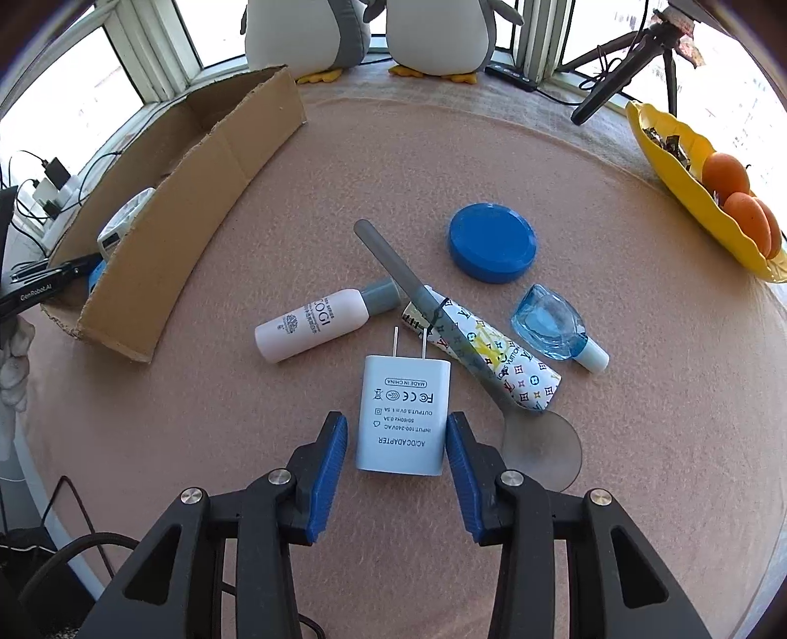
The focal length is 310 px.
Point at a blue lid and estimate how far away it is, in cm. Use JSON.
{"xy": [493, 245], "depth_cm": 15.0}
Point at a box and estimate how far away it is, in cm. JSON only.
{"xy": [203, 152], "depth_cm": 13.4}
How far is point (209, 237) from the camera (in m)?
0.177
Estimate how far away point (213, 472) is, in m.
0.132
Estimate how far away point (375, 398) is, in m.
0.114
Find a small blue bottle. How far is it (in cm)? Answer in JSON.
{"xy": [545, 320], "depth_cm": 13.5}
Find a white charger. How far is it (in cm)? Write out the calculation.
Position in the image: (406, 391)
Opposite edges: (361, 397), (447, 404)
Span in the image = sqrt((447 - 361)**2 + (404 - 397)**2) = 86 px
Real span ~ 3.3 cm
Distance from the camera = focal length * real span / span in the image = 310 * 3.3 / 86 = 11.9 cm
